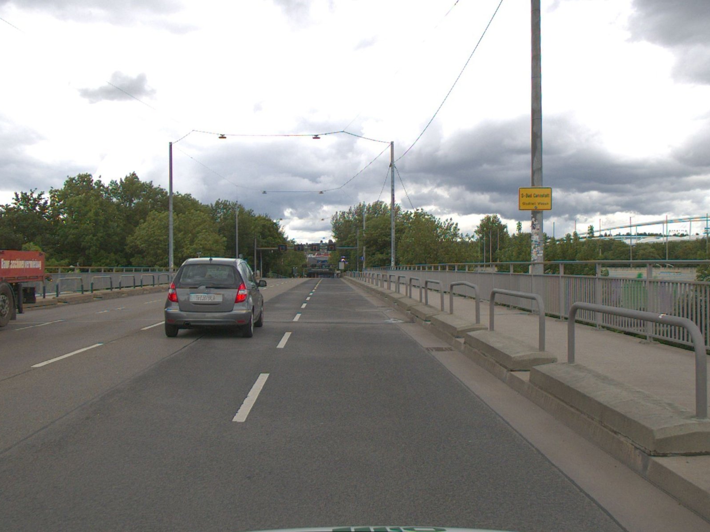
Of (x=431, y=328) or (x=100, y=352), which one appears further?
(x=431, y=328)

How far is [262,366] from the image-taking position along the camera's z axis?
10.4m

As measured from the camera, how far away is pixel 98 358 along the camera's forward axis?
10.9 metres

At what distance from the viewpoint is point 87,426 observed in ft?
21.5

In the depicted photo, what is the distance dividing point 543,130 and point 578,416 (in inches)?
561

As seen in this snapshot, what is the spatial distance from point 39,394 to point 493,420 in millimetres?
4926

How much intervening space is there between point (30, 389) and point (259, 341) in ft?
18.8

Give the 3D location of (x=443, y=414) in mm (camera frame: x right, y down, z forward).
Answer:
(897, 1441, 7293)

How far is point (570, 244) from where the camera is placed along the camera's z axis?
63.1 meters

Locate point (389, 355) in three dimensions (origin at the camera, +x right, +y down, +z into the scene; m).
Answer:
(0.57, 1.40, 11.75)

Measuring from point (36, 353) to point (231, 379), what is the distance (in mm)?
4352

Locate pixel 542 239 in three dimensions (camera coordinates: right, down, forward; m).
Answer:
(16.99, -2.30, 64.93)

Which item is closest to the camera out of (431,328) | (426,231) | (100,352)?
(100,352)

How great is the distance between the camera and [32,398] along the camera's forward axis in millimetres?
7840

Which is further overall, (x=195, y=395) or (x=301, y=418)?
(x=195, y=395)

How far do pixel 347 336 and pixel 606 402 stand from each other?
8767mm

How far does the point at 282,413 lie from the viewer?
7.14m

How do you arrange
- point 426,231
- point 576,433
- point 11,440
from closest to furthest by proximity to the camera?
1. point 11,440
2. point 576,433
3. point 426,231

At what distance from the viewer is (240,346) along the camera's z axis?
12.7 m

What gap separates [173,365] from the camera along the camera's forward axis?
1045cm

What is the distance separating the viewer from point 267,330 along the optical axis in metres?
15.6

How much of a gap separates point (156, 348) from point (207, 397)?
15.3 feet

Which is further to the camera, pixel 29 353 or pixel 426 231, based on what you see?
pixel 426 231
